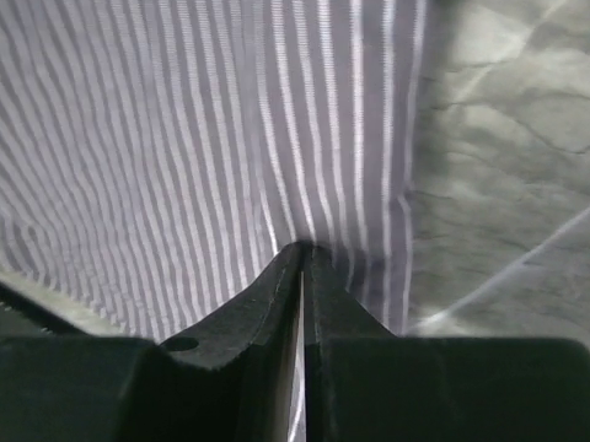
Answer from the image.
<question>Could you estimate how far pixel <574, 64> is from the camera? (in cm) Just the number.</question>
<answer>9.8</answer>
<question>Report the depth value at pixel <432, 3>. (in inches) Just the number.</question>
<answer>4.1</answer>
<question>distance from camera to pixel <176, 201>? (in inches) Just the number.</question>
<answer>7.0</answer>
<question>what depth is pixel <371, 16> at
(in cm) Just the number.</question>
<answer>10.8</answer>
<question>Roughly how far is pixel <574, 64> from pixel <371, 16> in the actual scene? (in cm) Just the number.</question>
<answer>4.5</answer>
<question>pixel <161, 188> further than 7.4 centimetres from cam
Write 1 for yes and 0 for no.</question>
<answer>1</answer>
